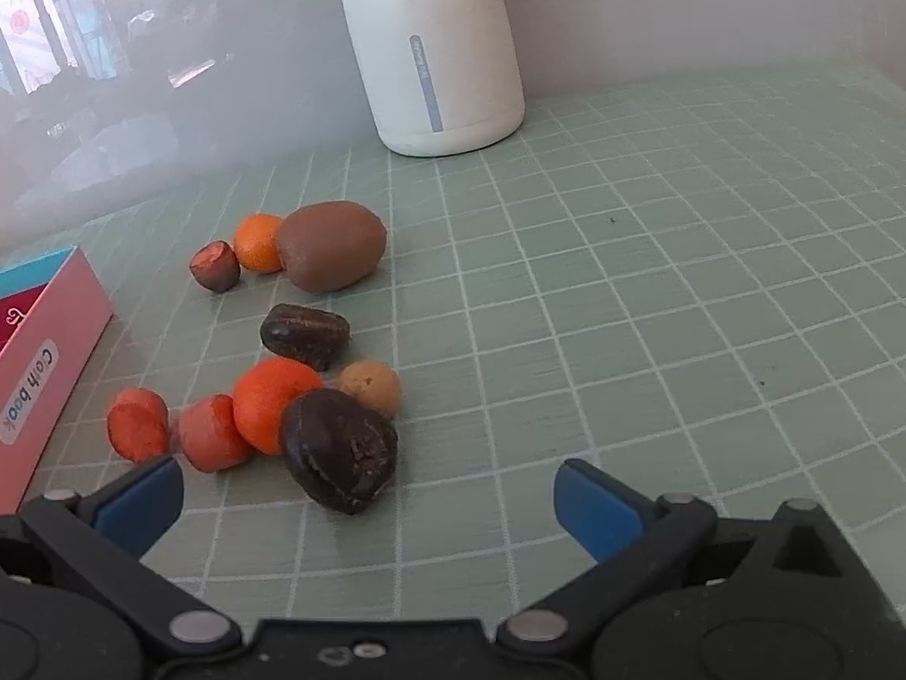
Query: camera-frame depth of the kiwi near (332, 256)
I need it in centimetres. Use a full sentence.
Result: The z-distance from the camera to the kiwi near (332, 256) is 30.5 centimetres.
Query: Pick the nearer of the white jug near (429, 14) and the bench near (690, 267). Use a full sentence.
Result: In the comparison between the white jug near (429, 14) and the bench near (690, 267), the closer to the camera is the bench.
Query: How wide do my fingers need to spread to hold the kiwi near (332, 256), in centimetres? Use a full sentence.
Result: The physical width of the kiwi near (332, 256) comes out to 6.1 centimetres.
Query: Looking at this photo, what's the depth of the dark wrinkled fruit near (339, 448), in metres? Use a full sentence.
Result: From the lens, the dark wrinkled fruit near (339, 448) is about 0.185 metres away.
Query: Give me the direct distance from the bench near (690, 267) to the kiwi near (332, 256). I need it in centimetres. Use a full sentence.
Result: The distance from the bench near (690, 267) to the kiwi near (332, 256) is 19.0 centimetres.
